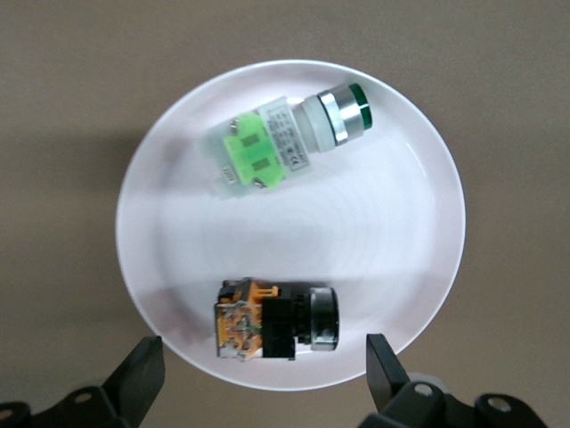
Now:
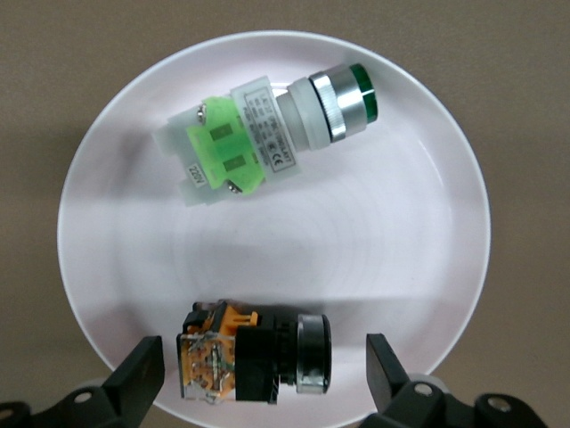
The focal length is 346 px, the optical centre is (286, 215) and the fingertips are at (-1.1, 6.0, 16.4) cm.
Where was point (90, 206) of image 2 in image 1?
[141, 200]
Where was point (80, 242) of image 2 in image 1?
[133, 230]
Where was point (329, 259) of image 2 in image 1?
[335, 241]
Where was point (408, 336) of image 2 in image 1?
[402, 305]
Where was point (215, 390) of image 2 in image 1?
[245, 349]
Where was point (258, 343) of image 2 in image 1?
[280, 310]
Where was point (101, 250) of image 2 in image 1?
[149, 236]
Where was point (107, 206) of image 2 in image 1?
[154, 200]
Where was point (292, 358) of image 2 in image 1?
[307, 321]
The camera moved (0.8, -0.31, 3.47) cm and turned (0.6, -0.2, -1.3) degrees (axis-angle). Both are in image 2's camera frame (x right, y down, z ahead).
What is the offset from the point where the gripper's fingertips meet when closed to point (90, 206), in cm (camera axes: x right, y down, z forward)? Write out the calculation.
Match in image 1: (141, 200)
Lens distortion: small
Corrected for the turn = (141, 200) rotated by (-0.6, 0.2, 1.3) degrees = (143, 200)
Disparity in x = 143 - 90 = 53 px
Pixels from centre = 143 - 286 = -143 px
Depth = (focal length × move right - pixels from centre × move ahead) / disparity = (346 × 0.8 - (-143) × 3.47) / 53 = (276.8 - (-496.21)) / 53 = 773.01 / 53 = 14.6 cm
Right of the camera = (x - centre x) × depth / focal length = (90 - 286) × 14.6 / 346 = -8.3 cm
Down from the camera = (y - centre y) × depth / focal length = (206 - 215) × 14.6 / 346 = -0.4 cm
From the fingertips = (right, down, depth) - fingertips = (-8.3, -0.4, 14.6) - (-1.1, 6.0, 16.4) = (-7.2, -6.4, -1.8) cm
Would closing now pinch that exact spot? no
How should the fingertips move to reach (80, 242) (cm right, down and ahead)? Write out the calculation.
Match in image 1: (133, 230)
Lens distortion: small
Corrected for the turn = (133, 230) rotated by (-0.6, 0.2, 1.3) degrees = (134, 230)
Disparity in x = 134 - 80 = 54 px
Pixels from centre = 134 - 286 = -152 px
Depth = (focal length × move right - pixels from centre × move ahead) / disparity = (346 × 0.8 - (-152) × 3.47) / 54 = (276.8 - (-527.44)) / 54 = 804.24 / 54 = 14.9 cm
Right of the camera = (x - centre x) × depth / focal length = (80 - 286) × 14.9 / 346 = -8.9 cm
Down from the camera = (y - centre y) × depth / focal length = (242 - 215) × 14.9 / 346 = 1.2 cm
From the fingertips = (right, down, depth) - fingertips = (-8.9, 1.2, 14.9) - (-1.1, 6.0, 16.4) = (-7.8, -4.8, -1.5) cm
Would closing now pinch that exact spot? no
